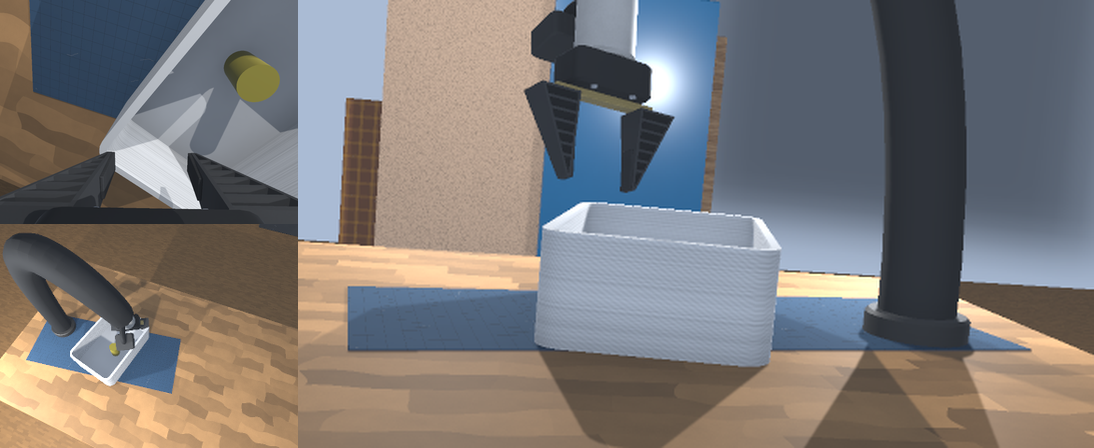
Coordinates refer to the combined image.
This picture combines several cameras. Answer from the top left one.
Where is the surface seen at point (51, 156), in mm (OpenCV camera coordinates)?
(-158, 72, 308)

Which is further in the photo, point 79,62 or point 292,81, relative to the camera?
point 79,62

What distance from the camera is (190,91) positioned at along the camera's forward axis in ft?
0.71

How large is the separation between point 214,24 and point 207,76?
5.1 centimetres

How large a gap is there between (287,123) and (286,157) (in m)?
0.04

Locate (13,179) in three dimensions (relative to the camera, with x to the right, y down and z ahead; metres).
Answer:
(-0.251, 0.126, 0.354)

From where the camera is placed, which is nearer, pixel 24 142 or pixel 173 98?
pixel 173 98

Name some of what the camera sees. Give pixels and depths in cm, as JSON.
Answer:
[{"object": "bin", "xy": [213, 104], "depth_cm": 21.8}, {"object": "cylinder", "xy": [251, 76], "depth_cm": 14.5}]

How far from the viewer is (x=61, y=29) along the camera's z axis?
0.684 feet

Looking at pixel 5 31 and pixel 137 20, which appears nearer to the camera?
pixel 137 20

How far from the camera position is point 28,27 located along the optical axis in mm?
215

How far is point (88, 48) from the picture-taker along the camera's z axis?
0.21 meters

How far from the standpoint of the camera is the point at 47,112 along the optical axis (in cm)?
26.7

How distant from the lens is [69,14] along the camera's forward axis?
0.657ft

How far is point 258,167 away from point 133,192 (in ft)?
0.64

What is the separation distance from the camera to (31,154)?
0.31m

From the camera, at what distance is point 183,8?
181 millimetres

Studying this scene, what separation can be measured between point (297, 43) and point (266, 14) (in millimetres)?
41
